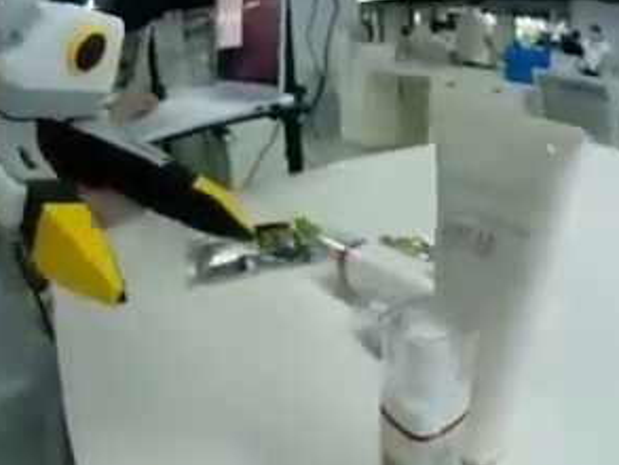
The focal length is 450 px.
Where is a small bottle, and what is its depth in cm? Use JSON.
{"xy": [425, 389], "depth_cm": 15.2}
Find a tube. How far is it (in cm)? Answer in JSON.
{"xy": [503, 170], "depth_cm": 13.8}
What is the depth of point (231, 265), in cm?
46.1
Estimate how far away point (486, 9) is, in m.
4.555
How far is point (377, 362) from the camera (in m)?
0.322
